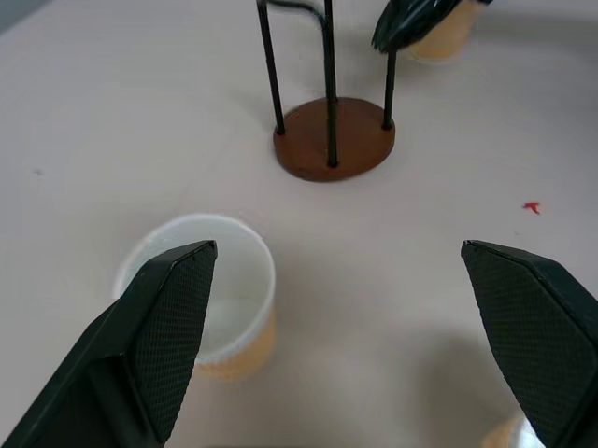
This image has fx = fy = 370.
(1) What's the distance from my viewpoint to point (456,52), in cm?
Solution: ~37.6 centimetres
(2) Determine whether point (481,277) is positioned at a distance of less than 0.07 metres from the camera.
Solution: no
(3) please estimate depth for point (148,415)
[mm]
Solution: ~65 millimetres
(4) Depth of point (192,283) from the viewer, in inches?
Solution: ~3.4 inches
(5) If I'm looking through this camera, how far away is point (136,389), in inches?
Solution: ~2.4 inches
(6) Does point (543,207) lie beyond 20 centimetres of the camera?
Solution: yes
